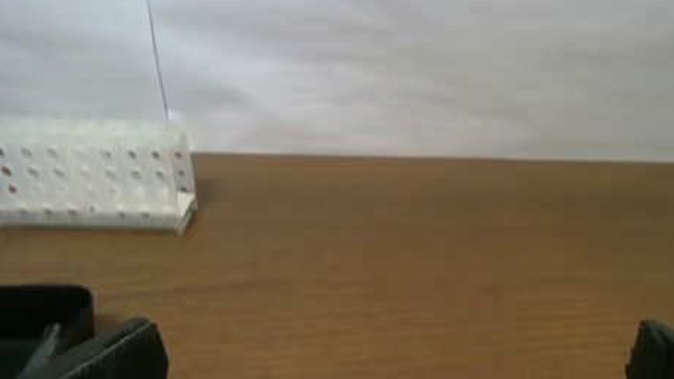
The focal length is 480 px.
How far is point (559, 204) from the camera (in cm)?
57.7
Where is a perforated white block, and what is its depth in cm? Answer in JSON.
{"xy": [62, 173], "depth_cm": 43.8}
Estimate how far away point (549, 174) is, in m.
0.652
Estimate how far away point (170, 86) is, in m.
0.585
